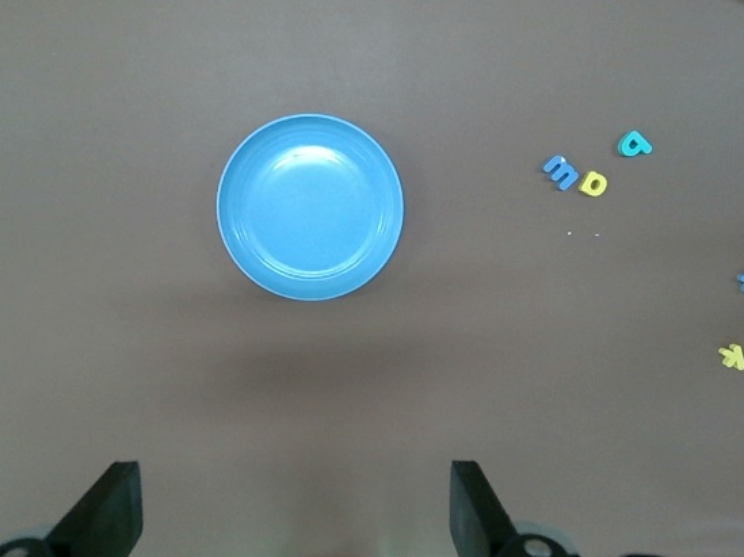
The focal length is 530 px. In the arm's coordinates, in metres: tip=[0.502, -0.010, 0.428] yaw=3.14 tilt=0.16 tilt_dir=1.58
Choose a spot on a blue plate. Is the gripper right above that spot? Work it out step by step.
Blue plate: at (309, 190)
Spot straight below the gripper: (320, 235)
Offset right in the image ≈ -0.010 m
Offset up in the image ≈ 0.049 m
Image right, in the arm's axes = (cos(yaw), sin(yaw)) = (cos(3.14), sin(3.14)) = (-1.000, 0.002)
Image up, in the arm's axes = (-sin(yaw), cos(yaw)) = (-0.002, -1.000)
Move = offset right · image right + offset up · image up = -0.010 · (-1.000, 0.002) + 0.049 · (-0.002, -1.000) = (0.010, -0.049) m
New position = tip + move = (0.502, -0.010) + (0.010, -0.049) = (0.512, -0.059) m
Length of the move = √(0.010² + (-0.049)²) = 0.050 m
Lined up (within 0.02 m)? 0.050 ≥ 0.02, so no
